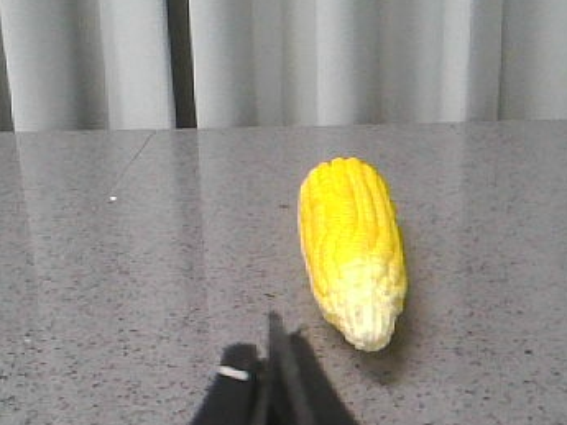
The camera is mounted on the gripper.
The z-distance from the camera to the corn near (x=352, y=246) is 14.1 in.
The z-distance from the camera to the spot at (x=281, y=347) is 4.4 in.
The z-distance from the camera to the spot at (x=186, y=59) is 29.4 in.
